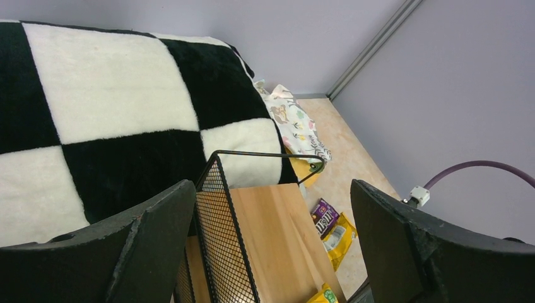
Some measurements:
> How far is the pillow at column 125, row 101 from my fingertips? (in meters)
That's about 0.235 meters.
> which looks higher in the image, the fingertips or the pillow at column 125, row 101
The pillow at column 125, row 101 is higher in the image.
